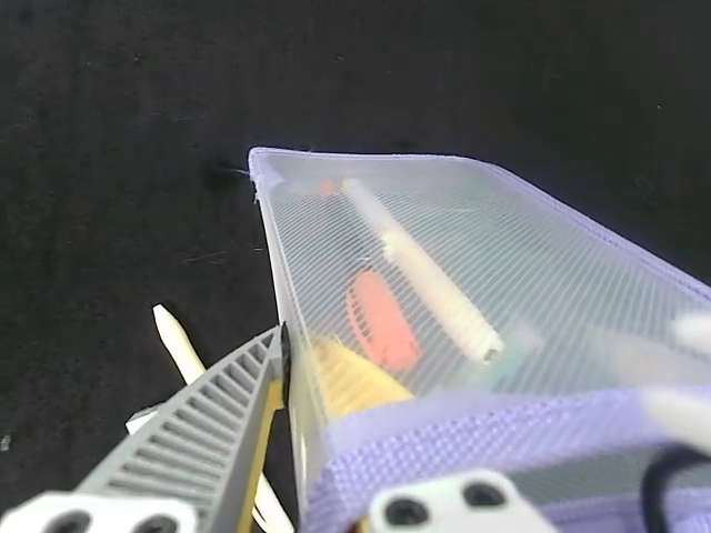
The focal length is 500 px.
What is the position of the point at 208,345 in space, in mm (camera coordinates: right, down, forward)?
(-82, 45, 282)

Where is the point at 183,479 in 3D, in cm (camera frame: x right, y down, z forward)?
(-2.8, 3.5, 8.1)

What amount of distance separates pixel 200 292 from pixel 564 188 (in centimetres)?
22.4

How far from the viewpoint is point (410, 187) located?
276 millimetres

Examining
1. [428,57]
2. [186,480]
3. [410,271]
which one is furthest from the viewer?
[428,57]

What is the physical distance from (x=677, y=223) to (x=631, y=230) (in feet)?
0.097

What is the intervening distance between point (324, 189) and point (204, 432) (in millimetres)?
188

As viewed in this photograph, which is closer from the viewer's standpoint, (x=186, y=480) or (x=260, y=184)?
(x=186, y=480)

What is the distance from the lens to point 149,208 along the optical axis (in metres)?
0.287

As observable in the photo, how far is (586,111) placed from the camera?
1.017ft

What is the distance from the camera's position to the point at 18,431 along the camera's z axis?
0.889 feet

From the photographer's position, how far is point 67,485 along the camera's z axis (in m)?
0.270

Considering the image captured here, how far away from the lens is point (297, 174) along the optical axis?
0.278 metres

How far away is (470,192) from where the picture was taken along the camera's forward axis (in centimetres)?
28.2

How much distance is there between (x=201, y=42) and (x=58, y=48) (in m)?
0.082

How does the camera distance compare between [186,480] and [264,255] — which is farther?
[264,255]

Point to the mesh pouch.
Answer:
[499,254]

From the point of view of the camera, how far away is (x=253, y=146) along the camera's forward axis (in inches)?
11.56
